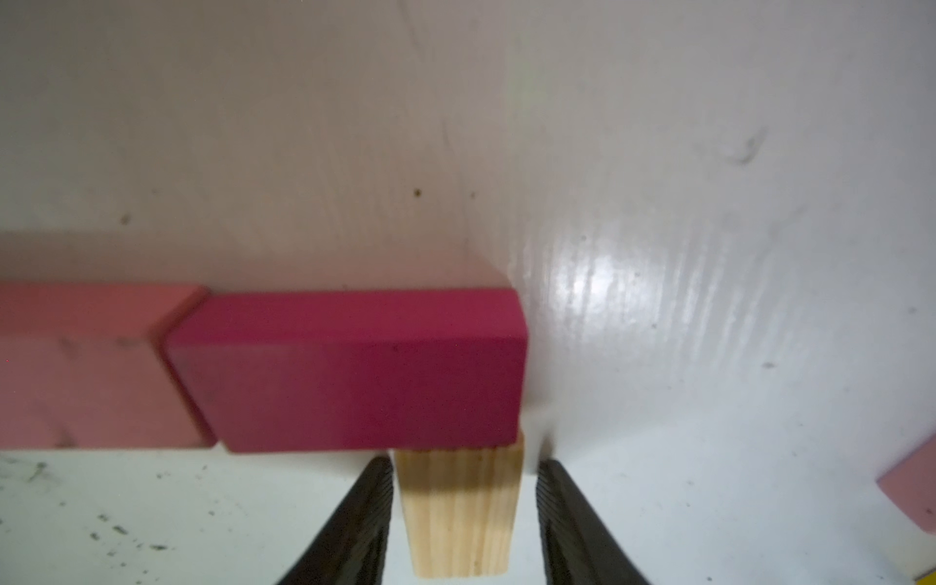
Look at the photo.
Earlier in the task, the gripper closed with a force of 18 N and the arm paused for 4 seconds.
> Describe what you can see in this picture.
A magenta block and a pink block sit end to end on a pale, shiny, marked surface, with a plain light wood block below the magenta one, between two dark gripper fingers. Part of another pink block and a bit of something yellow show at the lower right edge.
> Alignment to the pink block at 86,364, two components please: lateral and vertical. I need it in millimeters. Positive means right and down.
-62, -54
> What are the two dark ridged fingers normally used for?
They are used for gripping and holding objects.
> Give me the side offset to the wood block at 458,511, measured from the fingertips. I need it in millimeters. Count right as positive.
-2
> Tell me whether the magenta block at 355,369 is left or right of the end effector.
left
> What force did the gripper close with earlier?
The gripper closed with a force of 18 N.
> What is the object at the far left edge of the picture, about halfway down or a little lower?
It is a pink block.
